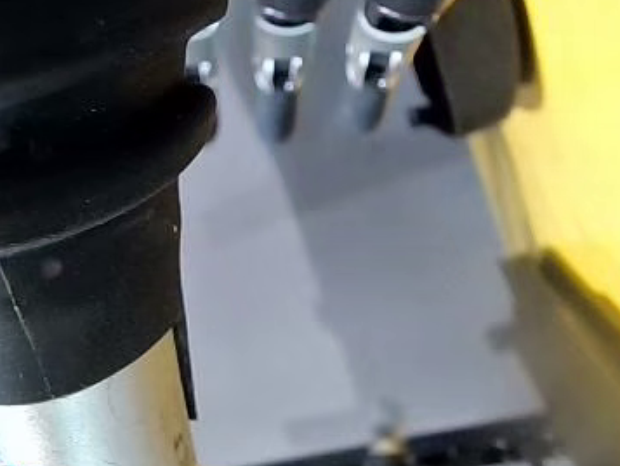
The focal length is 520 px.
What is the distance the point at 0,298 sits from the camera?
0.211ft

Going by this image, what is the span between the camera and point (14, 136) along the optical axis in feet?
0.182

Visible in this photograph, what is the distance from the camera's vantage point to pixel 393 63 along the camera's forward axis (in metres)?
0.166

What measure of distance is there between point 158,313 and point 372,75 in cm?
11.8

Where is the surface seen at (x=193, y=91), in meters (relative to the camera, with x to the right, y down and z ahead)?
(-0.017, -0.021, 0.077)

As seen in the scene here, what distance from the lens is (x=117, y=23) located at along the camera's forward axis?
2.09 inches

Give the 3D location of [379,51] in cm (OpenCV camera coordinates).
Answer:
(2.0, -5.5, 16.3)

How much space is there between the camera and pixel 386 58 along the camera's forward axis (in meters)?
0.165

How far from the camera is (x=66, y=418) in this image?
81mm

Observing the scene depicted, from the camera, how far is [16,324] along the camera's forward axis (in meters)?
0.067

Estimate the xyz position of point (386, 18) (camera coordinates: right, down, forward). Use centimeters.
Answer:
(2.0, -5.8, 14.6)

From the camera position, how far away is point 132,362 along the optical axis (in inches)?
3.26

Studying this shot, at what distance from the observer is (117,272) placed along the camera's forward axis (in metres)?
0.072
